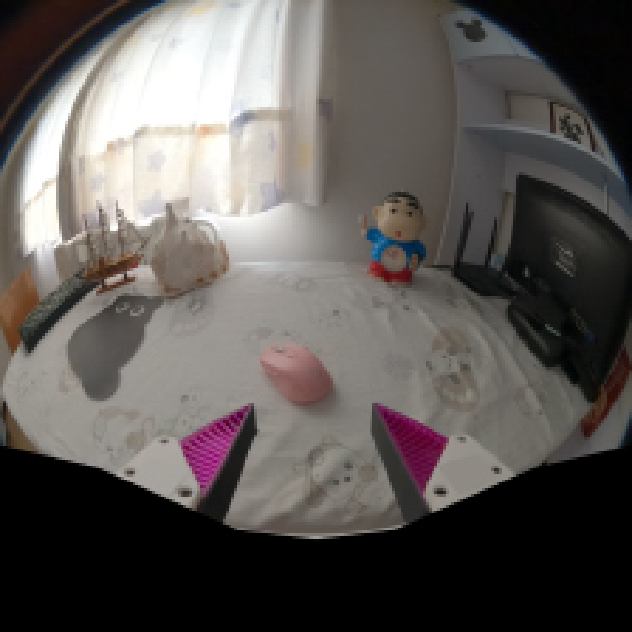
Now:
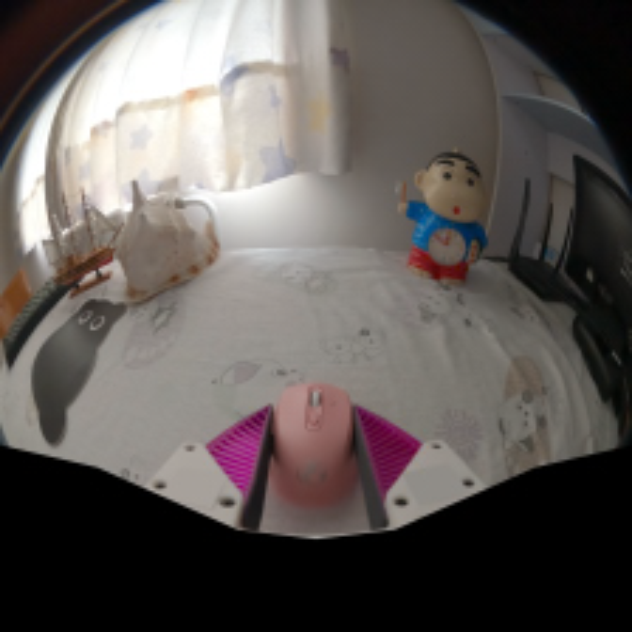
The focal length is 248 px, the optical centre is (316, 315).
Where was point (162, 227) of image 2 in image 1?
[194, 241]
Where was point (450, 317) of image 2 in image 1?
[393, 304]
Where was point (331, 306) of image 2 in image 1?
[314, 298]
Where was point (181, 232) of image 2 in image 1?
[206, 247]
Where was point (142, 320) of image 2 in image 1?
[181, 307]
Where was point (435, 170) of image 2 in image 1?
[386, 206]
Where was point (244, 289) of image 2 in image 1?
[254, 288]
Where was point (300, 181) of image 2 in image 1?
[288, 210]
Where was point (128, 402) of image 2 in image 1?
[182, 355]
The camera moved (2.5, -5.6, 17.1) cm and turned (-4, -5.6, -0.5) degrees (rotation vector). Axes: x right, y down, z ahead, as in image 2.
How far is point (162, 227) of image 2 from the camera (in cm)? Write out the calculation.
Same point in image 1: (194, 241)
Lens distortion: too large to triangulate
Depth by eye ≈ 31.0 cm
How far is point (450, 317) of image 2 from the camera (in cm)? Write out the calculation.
Same point in image 1: (393, 304)
Lens distortion: too large to triangulate
Depth by eye ≈ 30.9 cm
